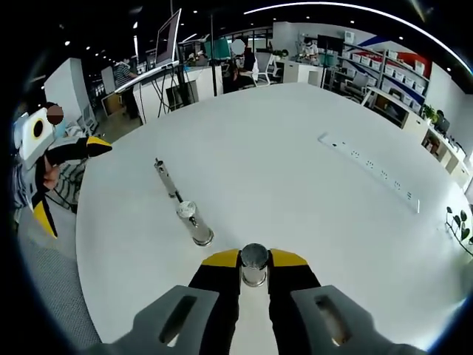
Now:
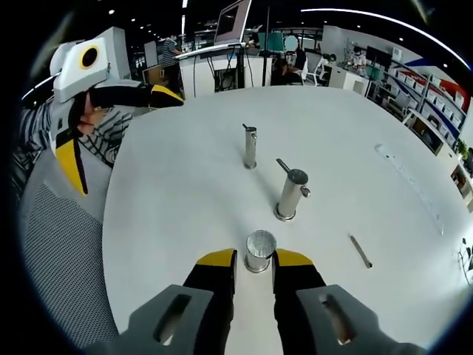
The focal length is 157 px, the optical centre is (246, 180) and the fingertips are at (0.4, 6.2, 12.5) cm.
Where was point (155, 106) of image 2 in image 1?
[93, 155]
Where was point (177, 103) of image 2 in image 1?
[108, 149]
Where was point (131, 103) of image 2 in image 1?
[75, 157]
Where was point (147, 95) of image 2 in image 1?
[85, 148]
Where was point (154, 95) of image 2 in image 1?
[89, 147]
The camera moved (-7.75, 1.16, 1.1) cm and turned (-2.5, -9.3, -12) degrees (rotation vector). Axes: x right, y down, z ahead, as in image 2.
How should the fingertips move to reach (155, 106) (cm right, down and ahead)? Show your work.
Match in image 1: (93, 155)
Lens distortion: too large to triangulate
Estimated depth: about 15.5 cm
Right of the camera: about -11.3 cm
Down from the camera: about -9.3 cm
From the fingertips = (right, down, depth) - fingertips = (-11.3, -9.3, 15.5) - (0.4, 6.2, 12.5) = (-11.7, -15.5, 3.0) cm
Between the fingers? no
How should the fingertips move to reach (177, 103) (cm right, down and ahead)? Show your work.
Match in image 1: (108, 149)
Lens distortion: too large to triangulate
Estimated depth: about 16.5 cm
Right of the camera: about -8.6 cm
Down from the camera: about -9.7 cm
From the fingertips = (right, down, depth) - fingertips = (-8.6, -9.7, 16.5) - (0.4, 6.2, 12.5) = (-9.0, -15.9, 4.0) cm
Between the fingers? no
